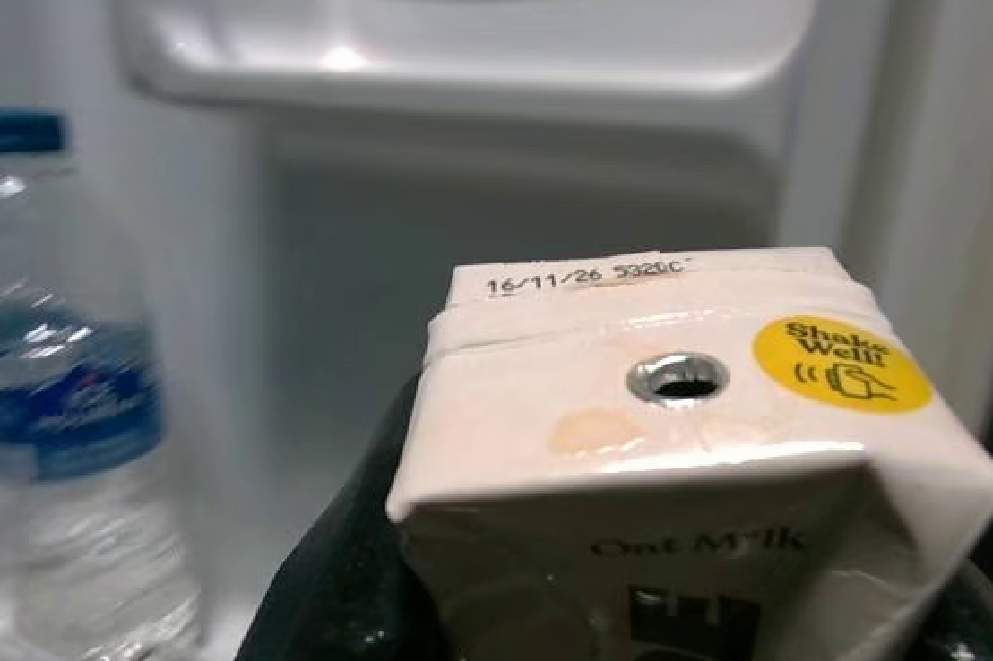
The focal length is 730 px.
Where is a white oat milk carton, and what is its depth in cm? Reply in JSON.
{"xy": [698, 402], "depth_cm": 5.8}
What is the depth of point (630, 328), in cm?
6.7
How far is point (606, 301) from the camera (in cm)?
7.2
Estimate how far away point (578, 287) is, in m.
0.076
